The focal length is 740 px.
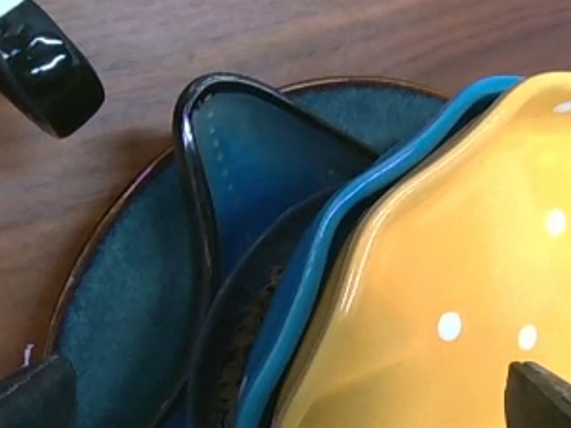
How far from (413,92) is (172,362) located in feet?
0.38

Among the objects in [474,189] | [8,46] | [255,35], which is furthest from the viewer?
[255,35]

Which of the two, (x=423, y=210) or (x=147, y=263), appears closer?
(x=423, y=210)

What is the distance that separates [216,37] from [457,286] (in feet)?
0.40

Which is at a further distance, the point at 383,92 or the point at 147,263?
the point at 383,92

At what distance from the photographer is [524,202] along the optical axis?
0.18m

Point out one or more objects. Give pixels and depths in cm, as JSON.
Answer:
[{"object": "blue plate", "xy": [280, 360], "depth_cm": 16.0}, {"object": "black handle", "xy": [39, 65], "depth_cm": 15.7}, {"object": "dark teal plate", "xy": [117, 341], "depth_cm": 21.7}]

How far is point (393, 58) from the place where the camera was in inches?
10.79

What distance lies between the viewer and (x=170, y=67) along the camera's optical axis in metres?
0.24

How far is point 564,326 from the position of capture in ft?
0.64

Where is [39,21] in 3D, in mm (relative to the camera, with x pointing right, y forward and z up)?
(-49, 154, 39)

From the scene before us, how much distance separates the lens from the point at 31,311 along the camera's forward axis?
227 millimetres

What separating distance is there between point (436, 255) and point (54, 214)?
0.391ft

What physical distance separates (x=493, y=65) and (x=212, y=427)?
0.19 metres

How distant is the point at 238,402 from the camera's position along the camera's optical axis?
16.2 centimetres

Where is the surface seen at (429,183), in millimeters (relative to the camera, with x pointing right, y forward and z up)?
(32, 166, 7)

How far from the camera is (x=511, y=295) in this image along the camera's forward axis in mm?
186

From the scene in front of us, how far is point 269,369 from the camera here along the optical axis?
6.29 inches
